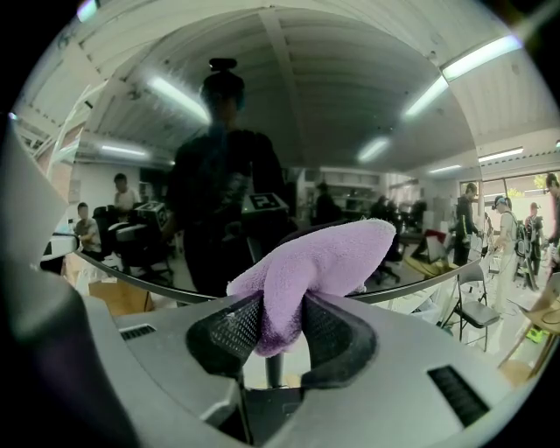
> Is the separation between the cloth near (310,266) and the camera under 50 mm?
No.
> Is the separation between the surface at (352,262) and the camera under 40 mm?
No.
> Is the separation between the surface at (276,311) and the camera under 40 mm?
No.
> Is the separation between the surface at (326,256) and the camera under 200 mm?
Yes.
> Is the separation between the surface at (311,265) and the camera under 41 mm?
No.
